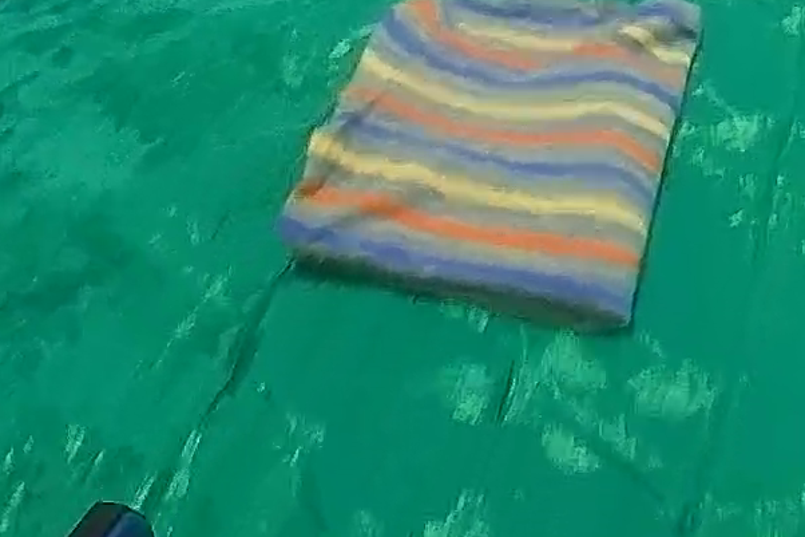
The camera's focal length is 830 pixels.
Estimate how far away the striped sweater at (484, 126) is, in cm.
51.6
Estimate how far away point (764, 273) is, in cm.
41.6
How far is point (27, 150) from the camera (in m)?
0.507
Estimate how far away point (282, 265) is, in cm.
43.2
